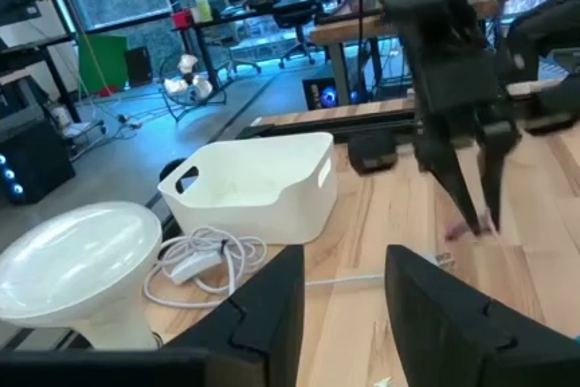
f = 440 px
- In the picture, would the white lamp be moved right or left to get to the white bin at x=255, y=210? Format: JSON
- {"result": "right"}
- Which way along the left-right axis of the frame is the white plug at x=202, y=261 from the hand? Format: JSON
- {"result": "left"}
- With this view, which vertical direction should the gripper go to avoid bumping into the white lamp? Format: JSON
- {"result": "up"}
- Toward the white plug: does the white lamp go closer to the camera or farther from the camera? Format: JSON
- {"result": "farther"}
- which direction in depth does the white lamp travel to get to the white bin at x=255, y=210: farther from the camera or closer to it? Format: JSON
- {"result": "farther"}
